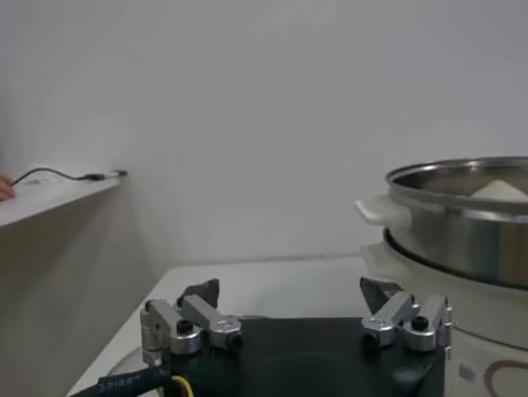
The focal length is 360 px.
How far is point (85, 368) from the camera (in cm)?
86.8
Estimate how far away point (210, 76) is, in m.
0.71
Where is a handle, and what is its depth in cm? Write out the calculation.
Pixel: (383, 213)
Edges: (359, 211), (408, 211)
Size in pixels = 408 - 359 = 49 px
True size ≈ 5.2 cm
Depth = focal length * true size / size in pixels = 360 * 5.2 / 49 = 38.2 cm
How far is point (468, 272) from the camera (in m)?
0.30
